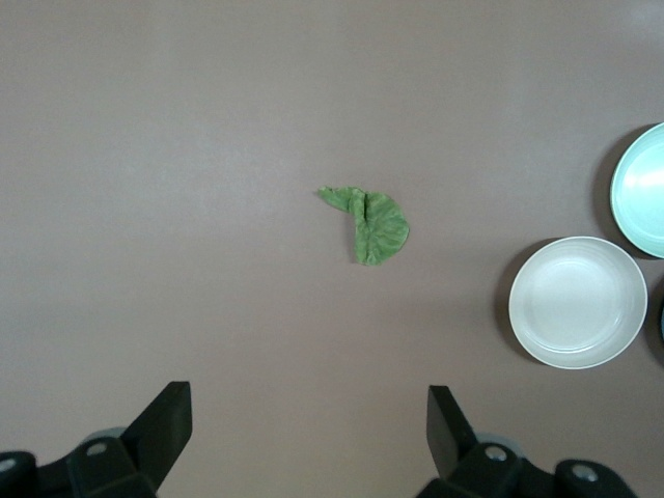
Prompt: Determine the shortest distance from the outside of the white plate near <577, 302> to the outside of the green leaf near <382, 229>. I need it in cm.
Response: 17.0 centimeters

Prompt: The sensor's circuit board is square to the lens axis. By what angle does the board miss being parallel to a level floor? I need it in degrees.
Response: 6 deg

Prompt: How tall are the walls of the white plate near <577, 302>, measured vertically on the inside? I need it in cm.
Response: 1.8 centimeters

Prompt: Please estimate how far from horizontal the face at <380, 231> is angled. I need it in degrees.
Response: 6 deg

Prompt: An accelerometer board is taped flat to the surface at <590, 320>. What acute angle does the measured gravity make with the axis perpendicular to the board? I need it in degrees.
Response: 2 deg

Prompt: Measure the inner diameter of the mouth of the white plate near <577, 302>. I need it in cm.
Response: 18.3 centimeters

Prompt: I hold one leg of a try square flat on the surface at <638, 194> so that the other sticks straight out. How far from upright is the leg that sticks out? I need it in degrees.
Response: 2 deg

